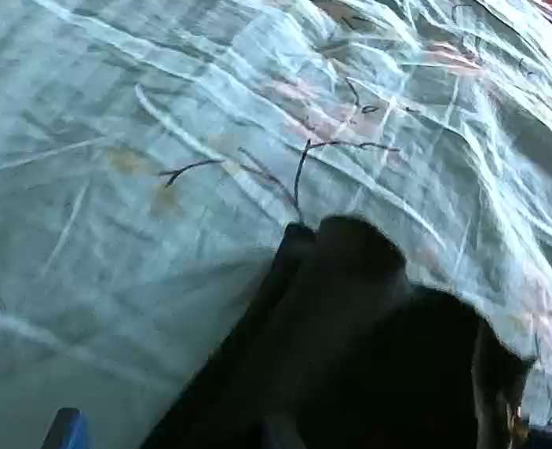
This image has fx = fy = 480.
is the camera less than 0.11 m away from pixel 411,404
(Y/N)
N
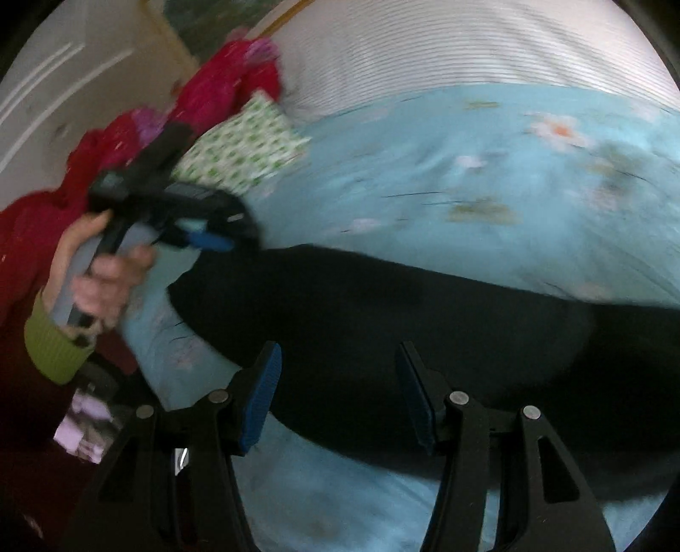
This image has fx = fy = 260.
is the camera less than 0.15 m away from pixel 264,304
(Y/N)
N
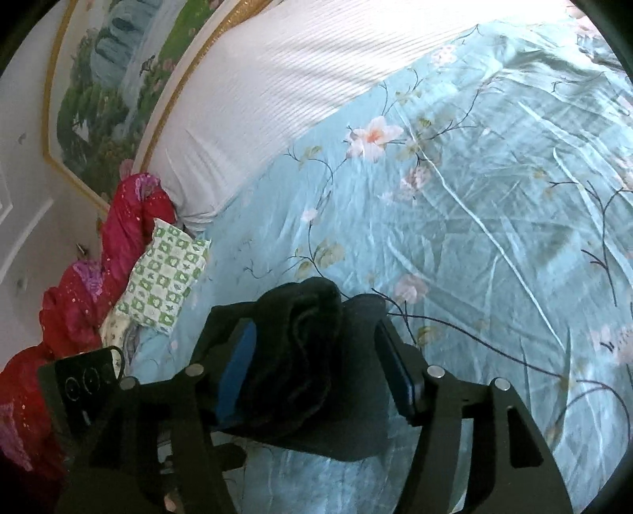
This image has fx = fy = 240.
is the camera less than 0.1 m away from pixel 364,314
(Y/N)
N
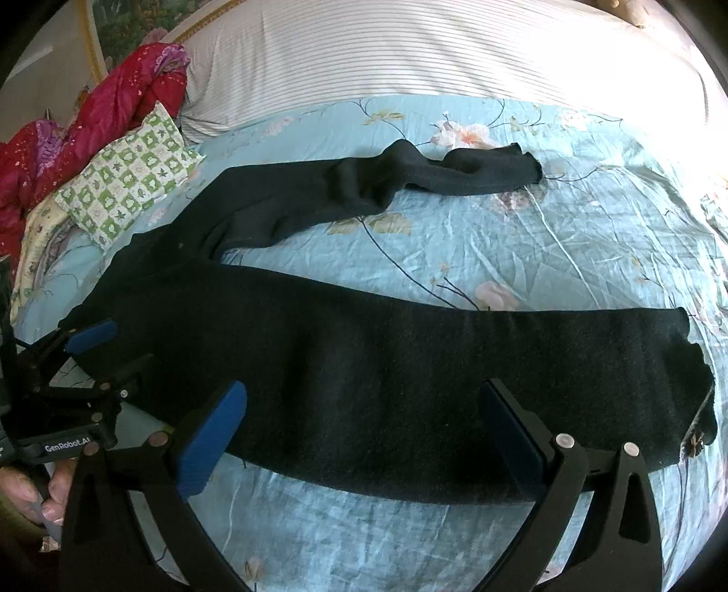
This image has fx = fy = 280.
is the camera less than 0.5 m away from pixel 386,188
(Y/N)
Y
